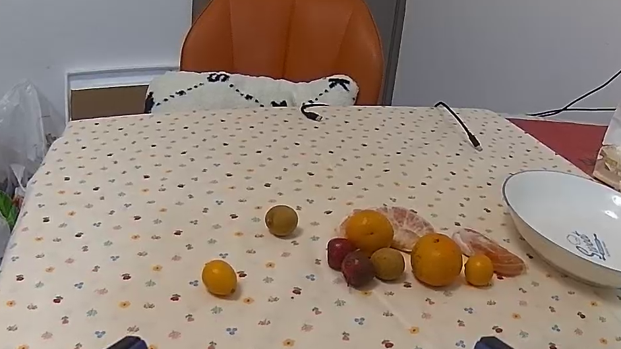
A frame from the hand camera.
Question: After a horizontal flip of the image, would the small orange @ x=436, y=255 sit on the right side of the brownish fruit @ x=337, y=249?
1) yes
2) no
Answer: 2

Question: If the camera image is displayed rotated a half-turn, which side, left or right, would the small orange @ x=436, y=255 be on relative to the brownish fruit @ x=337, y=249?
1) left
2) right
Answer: 1

